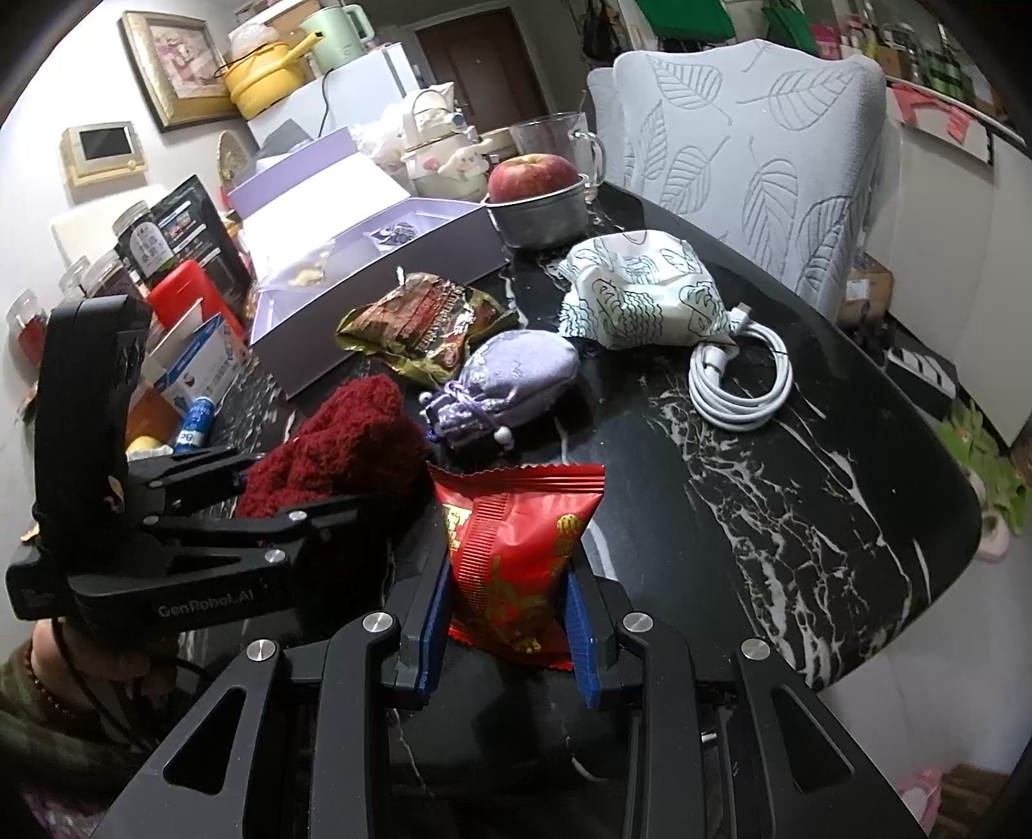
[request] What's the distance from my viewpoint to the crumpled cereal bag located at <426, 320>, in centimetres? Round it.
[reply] 23 cm
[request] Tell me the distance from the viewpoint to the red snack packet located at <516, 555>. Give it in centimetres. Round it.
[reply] 10 cm
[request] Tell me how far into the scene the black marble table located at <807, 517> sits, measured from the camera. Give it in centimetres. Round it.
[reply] 12 cm
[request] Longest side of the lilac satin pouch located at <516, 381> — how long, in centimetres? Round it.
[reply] 8 cm
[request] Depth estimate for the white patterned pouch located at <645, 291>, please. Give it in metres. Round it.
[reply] 0.18 m
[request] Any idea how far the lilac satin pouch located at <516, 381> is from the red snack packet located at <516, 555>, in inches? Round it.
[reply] 4 in
